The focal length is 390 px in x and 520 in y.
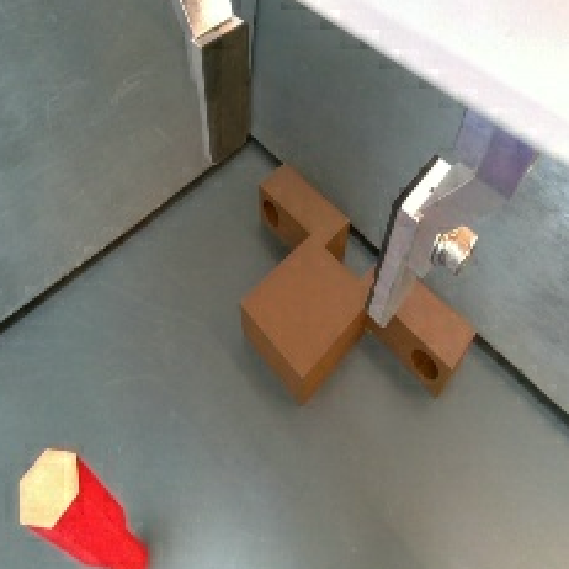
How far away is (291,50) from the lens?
0.360 meters

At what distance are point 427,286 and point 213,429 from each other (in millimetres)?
175

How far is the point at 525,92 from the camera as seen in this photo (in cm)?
6.1

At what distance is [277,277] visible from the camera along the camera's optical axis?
10.67 inches

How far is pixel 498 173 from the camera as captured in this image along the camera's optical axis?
0.094 m

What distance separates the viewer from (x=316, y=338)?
247 mm

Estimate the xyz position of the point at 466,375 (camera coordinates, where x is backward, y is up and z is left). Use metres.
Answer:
(-0.270, -0.048, -0.127)

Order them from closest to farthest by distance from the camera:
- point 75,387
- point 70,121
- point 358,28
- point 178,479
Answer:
point 358,28 < point 178,479 < point 75,387 < point 70,121

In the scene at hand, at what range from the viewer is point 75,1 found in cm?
29.7

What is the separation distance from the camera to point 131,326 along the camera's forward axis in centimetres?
28.6

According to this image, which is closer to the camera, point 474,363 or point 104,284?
point 474,363

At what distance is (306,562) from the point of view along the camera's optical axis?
21.3cm

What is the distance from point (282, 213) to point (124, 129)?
14.4cm

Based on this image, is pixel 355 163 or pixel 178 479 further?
pixel 355 163

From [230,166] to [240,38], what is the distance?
8.84 inches

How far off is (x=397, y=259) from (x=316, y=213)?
0.607ft

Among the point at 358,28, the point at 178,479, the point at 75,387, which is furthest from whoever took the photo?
the point at 75,387

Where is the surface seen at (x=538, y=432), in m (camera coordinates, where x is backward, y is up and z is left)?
(-0.251, -0.072, -0.164)

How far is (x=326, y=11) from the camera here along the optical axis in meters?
0.079

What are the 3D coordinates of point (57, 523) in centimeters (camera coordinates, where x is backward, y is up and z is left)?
(-12.9, -6.2, 7.8)

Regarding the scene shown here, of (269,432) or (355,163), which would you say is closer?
(269,432)

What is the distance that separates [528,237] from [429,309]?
7.7 cm

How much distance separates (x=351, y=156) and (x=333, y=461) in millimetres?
189
